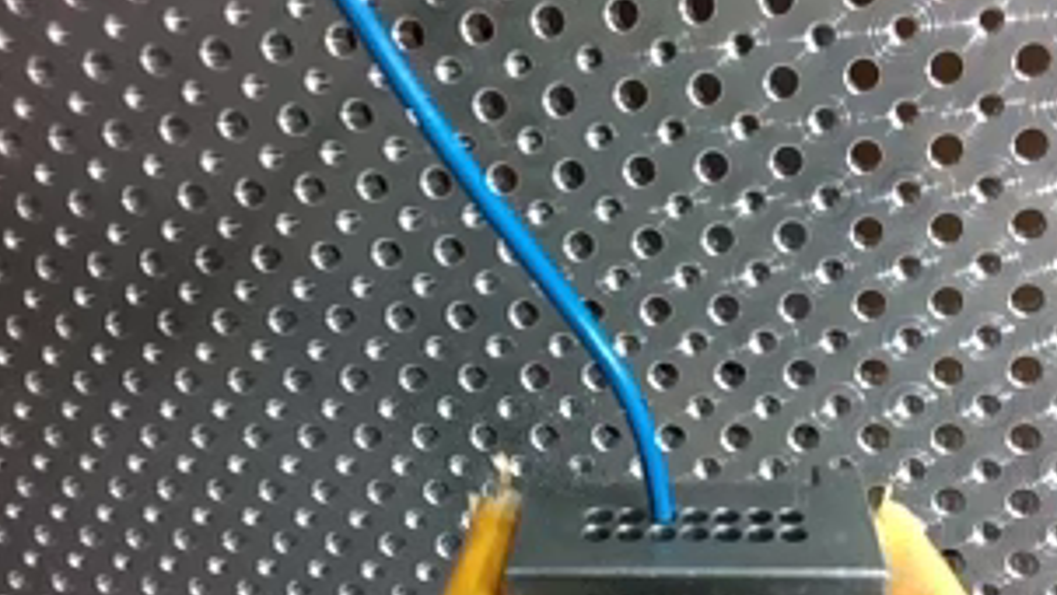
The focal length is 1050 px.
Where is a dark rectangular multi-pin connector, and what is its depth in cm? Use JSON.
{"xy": [698, 544], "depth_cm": 11.4}
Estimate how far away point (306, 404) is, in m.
0.34
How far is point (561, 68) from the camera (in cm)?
27.9
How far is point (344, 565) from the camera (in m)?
0.36
